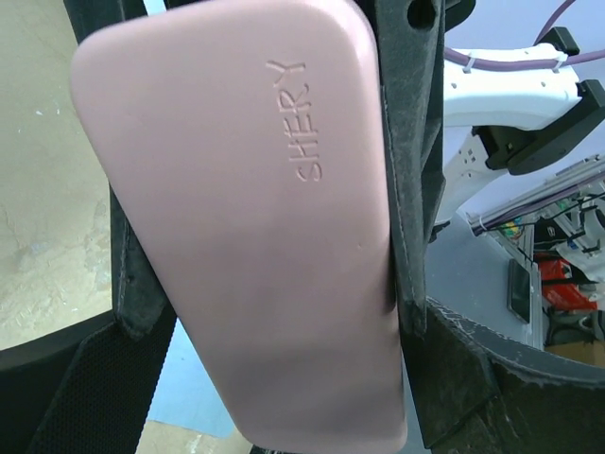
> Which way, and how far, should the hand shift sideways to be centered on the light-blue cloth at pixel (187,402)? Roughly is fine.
Best guess: 5in to the left.
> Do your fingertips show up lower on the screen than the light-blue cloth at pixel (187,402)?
No.
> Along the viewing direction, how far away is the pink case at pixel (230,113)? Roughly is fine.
The pink case at pixel (230,113) sits about 3in away.
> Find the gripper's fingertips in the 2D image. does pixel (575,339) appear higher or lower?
Pixel (575,339) is lower in the 2D image.
